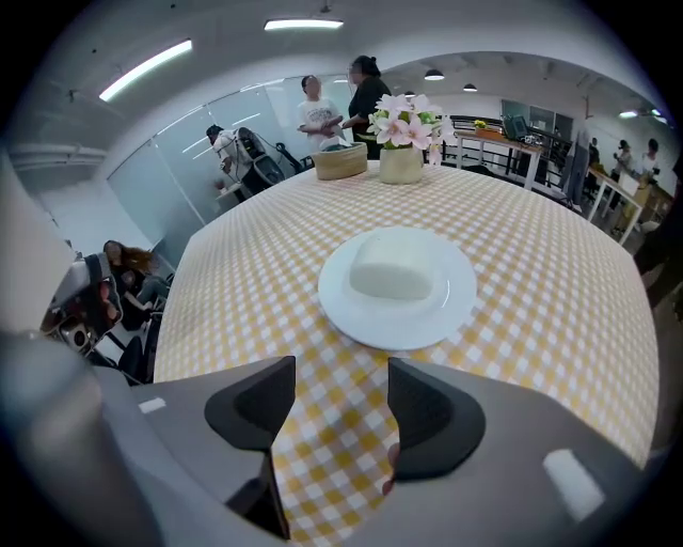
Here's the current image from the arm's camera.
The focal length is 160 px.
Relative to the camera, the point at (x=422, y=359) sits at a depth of 10.5 cm.
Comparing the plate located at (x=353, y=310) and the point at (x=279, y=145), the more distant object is the point at (x=279, y=145).
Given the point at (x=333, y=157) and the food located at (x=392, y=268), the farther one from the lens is the point at (x=333, y=157).
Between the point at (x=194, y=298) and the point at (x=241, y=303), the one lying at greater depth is the point at (x=194, y=298).
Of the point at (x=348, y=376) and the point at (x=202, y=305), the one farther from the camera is the point at (x=202, y=305).
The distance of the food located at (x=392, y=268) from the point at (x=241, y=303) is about 18.9 cm.
